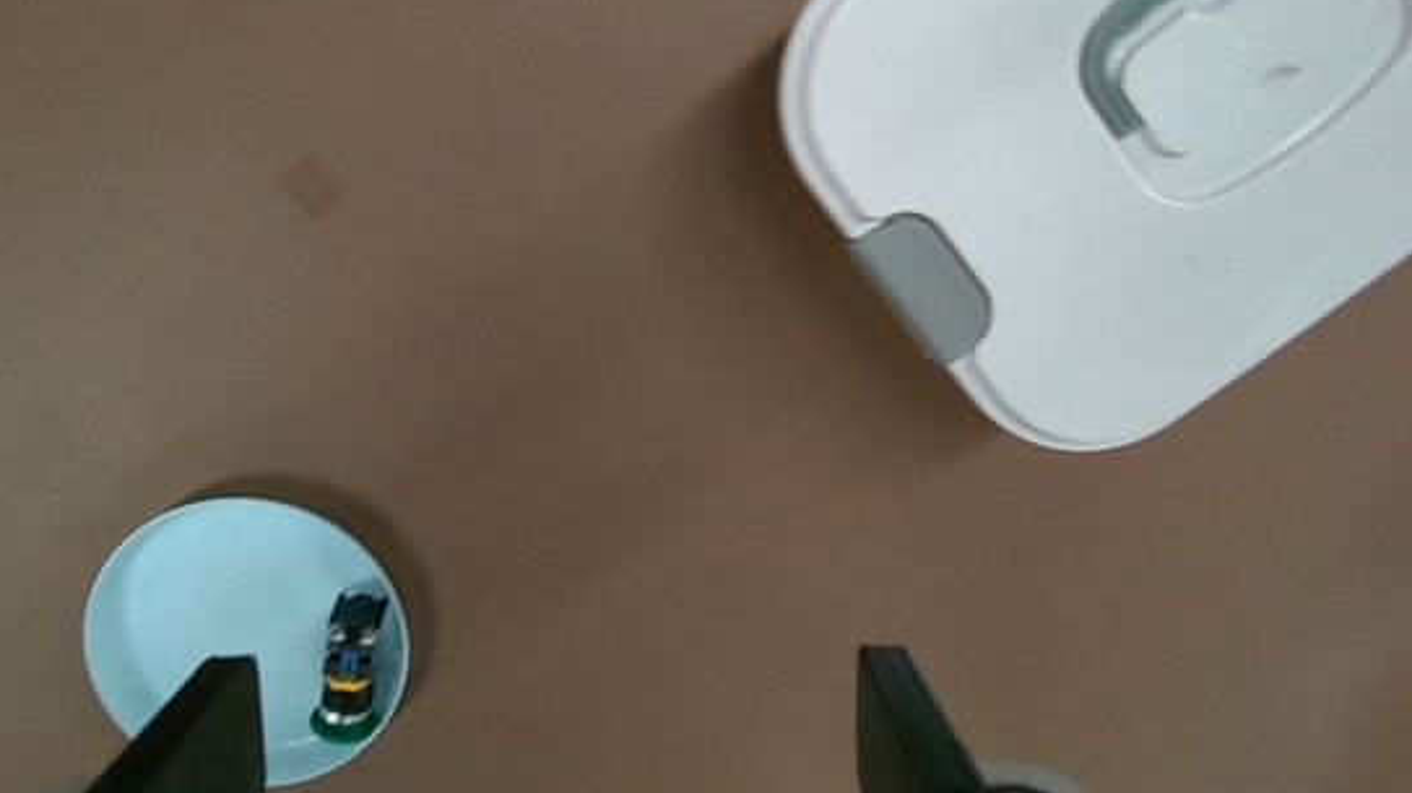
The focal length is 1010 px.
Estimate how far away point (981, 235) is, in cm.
39.7
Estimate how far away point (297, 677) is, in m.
0.598
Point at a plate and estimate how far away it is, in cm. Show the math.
Pixel: (232, 575)
Edge pixels: (98, 579), (404, 690)
Apparent span = √((404 − 98)² + (690 − 579)²) = 326 px
Real span ≈ 18.6 cm
Depth = focal length × real span ÷ apparent span = 1010 × 18.6 ÷ 326 = 57.6 cm
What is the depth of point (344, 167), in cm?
54.1
